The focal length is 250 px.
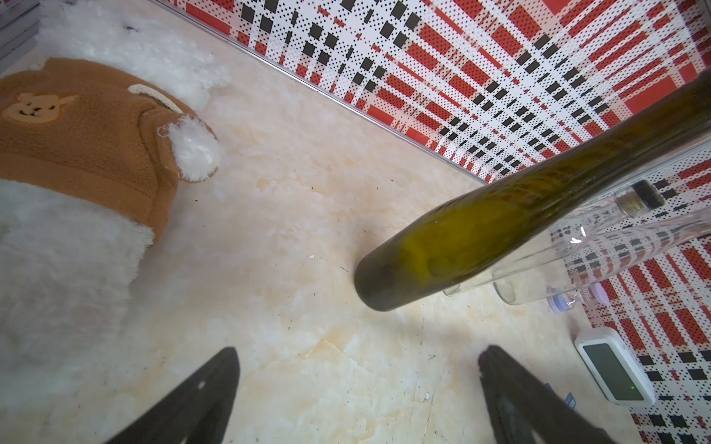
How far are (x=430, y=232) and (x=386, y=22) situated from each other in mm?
397

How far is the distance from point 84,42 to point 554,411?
1.107 ft

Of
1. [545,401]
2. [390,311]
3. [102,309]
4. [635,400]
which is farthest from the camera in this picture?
[635,400]

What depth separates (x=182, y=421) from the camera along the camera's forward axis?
6.5 centimetres

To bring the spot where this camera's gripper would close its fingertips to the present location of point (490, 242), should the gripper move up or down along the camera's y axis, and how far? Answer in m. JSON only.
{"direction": "up", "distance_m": 0.033}

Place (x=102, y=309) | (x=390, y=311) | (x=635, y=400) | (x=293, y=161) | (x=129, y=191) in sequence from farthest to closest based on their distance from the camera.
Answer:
(x=635, y=400), (x=293, y=161), (x=390, y=311), (x=129, y=191), (x=102, y=309)

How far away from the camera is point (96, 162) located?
0.544ft

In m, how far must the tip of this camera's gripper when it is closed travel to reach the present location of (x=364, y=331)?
0.230

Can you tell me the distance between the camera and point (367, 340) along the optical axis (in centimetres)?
30.8

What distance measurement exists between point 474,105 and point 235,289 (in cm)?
59.6

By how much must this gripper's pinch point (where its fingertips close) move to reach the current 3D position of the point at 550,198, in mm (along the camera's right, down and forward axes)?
(134, -64, 80)

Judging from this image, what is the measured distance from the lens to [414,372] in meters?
0.322

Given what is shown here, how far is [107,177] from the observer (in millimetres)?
167

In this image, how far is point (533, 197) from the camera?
0.181 metres

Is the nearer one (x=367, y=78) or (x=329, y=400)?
(x=329, y=400)

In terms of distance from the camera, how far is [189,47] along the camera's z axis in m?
0.256

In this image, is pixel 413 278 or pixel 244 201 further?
pixel 244 201

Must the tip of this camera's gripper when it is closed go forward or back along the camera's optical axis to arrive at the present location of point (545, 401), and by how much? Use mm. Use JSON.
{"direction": "back", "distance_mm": 28}

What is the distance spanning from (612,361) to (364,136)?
0.671 m

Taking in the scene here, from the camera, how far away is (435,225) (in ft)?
0.762

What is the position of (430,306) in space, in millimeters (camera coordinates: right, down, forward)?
(110, 127, 388)

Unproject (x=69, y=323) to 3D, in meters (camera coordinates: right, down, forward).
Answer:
(-0.158, 0.053, 0.135)

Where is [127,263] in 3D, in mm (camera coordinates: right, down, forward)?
(-159, 28, 171)

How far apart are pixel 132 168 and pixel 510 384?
24.3 cm

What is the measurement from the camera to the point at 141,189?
17.9 cm

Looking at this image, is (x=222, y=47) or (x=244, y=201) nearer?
(x=244, y=201)

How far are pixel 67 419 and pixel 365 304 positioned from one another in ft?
0.857
